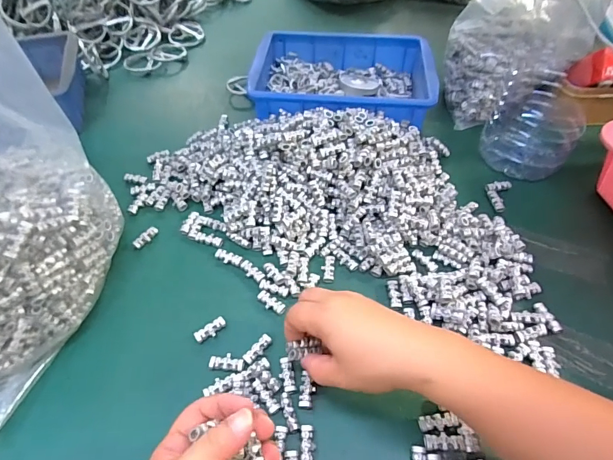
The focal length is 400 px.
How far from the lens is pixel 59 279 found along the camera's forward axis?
33.7cm

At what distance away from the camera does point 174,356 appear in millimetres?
358

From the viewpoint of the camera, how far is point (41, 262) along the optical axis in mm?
323

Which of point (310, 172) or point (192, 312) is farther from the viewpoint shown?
point (310, 172)

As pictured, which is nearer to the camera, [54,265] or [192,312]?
[54,265]

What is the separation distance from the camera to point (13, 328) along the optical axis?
316 millimetres

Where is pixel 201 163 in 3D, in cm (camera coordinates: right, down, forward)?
(-12.9, -8.2, 48.4)

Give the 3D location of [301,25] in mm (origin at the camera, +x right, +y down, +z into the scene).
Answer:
(-10, -406, 789)

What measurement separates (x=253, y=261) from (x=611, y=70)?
0.492m

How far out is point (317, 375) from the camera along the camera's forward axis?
311 millimetres

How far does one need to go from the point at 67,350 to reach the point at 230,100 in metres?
0.422

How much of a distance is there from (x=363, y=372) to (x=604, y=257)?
1.043 ft

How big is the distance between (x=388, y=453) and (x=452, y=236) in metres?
0.224

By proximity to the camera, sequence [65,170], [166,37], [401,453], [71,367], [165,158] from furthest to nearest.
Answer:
[166,37] → [165,158] → [65,170] → [71,367] → [401,453]

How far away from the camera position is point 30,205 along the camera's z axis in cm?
32.8

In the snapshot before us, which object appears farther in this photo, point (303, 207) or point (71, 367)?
point (303, 207)

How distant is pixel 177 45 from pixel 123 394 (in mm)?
605

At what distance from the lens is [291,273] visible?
0.401 meters

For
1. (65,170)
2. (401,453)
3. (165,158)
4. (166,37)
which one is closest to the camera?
(401,453)

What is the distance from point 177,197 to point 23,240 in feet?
0.598

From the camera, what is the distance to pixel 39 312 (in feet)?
1.079

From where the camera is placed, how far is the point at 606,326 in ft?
1.228

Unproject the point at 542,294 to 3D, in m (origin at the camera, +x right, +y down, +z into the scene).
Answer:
(0.231, 0.064, 0.392)
